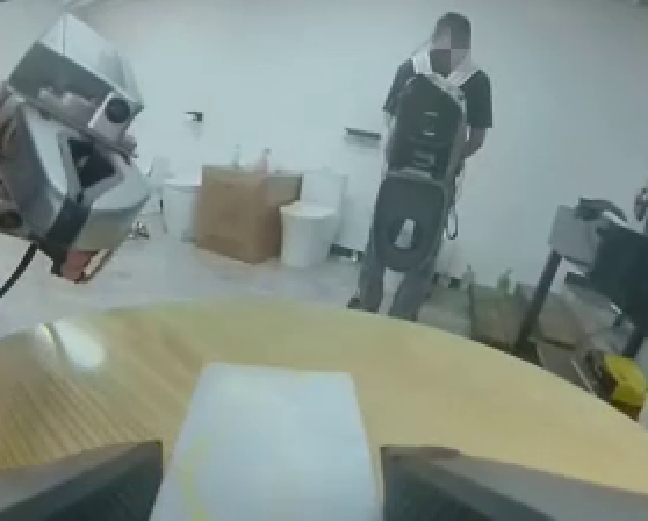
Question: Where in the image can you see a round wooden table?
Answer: (523,384)

